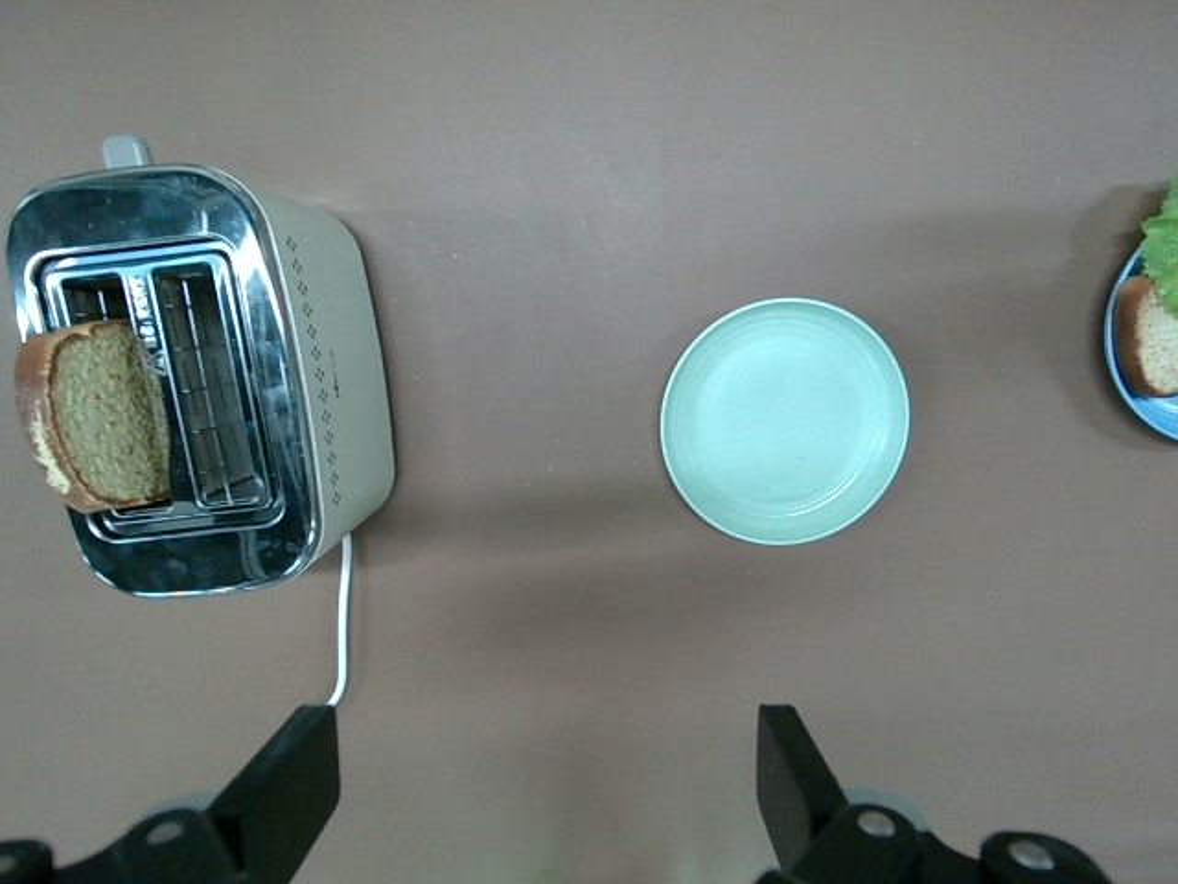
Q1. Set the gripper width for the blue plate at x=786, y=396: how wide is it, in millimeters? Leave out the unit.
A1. 198

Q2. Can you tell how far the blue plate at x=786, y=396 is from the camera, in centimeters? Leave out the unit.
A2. 58.3

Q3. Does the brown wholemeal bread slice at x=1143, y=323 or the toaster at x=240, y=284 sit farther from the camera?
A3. brown wholemeal bread slice

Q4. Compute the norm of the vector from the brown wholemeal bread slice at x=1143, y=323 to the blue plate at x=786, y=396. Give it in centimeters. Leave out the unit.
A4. 26.8

